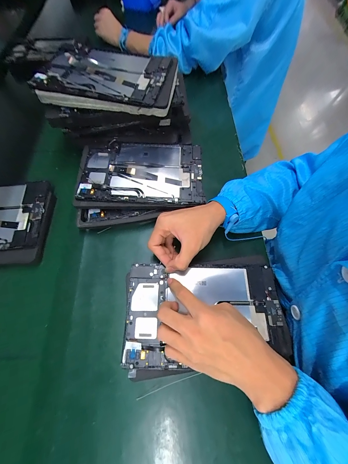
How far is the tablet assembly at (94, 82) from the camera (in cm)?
36.0
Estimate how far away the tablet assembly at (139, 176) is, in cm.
38.0
